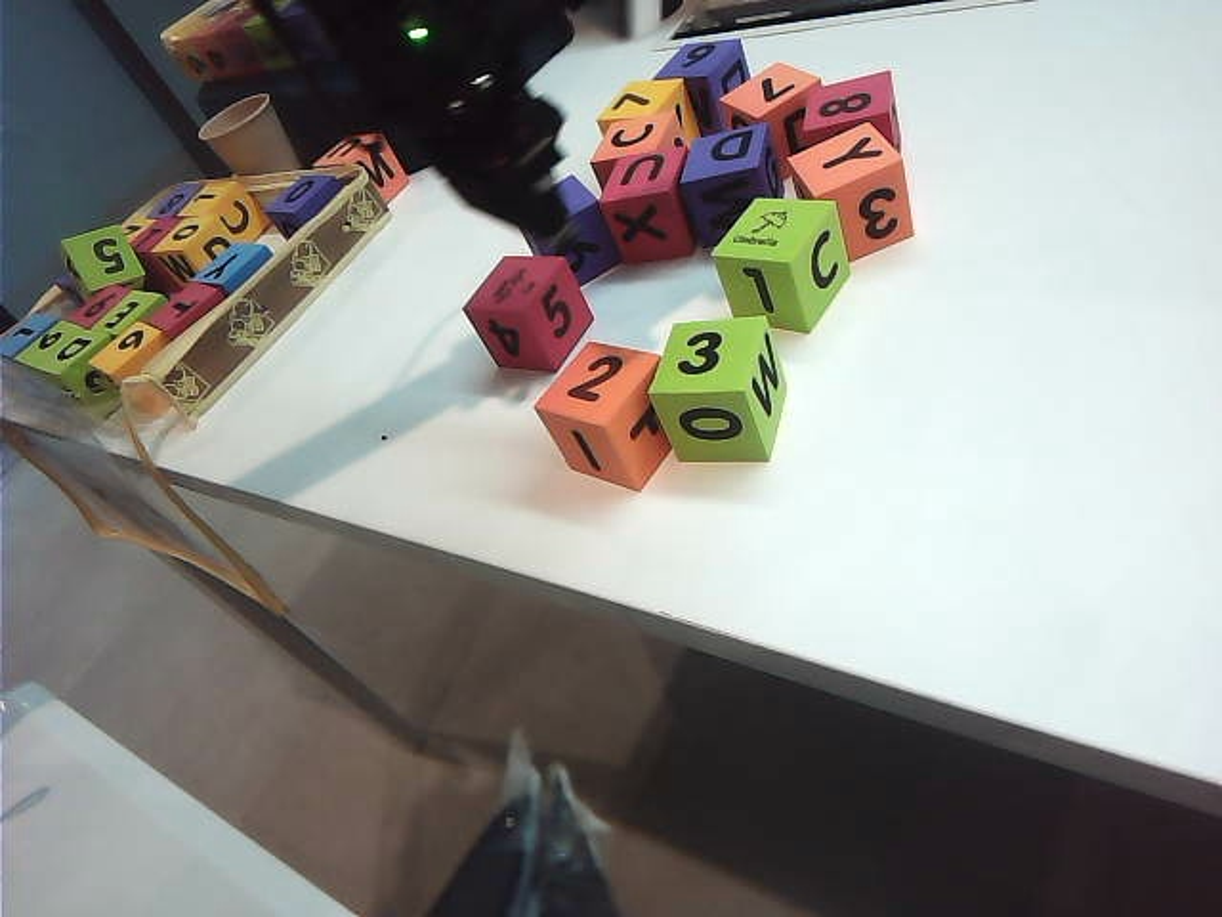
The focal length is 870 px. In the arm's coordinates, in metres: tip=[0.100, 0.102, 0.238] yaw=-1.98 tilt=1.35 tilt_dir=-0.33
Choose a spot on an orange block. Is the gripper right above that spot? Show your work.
Orange block: at (596, 411)
Where the gripper would land: below the picture
Gap right in the picture ≈ -0.074 m
Gap up in the picture ≈ 0.272 m
Picture right, in the arm's axes = (cos(yaw), sin(yaw)) = (cos(-1.98), sin(-1.98)) = (-0.398, -0.917)
Picture up, in the arm's axes = (-sin(yaw), cos(yaw)) = (0.917, -0.398)
Move = gap right × picture right + gap up × picture up = -0.074 × (-0.398, -0.917) + 0.272 × (0.917, -0.398) = (0.279, -0.040) m
Goal = tip + move = (0.100, 0.102) + (0.279, -0.040) = (0.379, 0.062) m
Length of the move = √(0.279² + (-0.040)²) = 0.282 m
Lined up (within 0.02 m)? 0.282 ≥ 0.02, so no
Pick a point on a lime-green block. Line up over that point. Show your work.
Lime-green block: at (783, 258)
Where the gripper would land: below the picture
Gap right in the picture ≈ 0.026 m
Gap up in the picture ≈ 0.351 m
Picture right, in the arm's axes = (cos(yaw), sin(yaw)) = (cos(-1.98), sin(-1.98)) = (-0.398, -0.917)
Picture up, in the arm's axes = (-sin(yaw), cos(yaw)) = (0.917, -0.398)
Move = gap right × picture right + gap up × picture up = 0.026 × (-0.398, -0.917) + 0.351 × (0.917, -0.398) = (0.312, -0.164) m
Goal = tip + move = (0.100, 0.102) + (0.312, -0.164) = (0.412, -0.062) m
Length of the move = √(0.312² + (-0.164)²) = 0.352 m
Lined up before the move (within 0.02 m)? 0.352 ≥ 0.02, so no
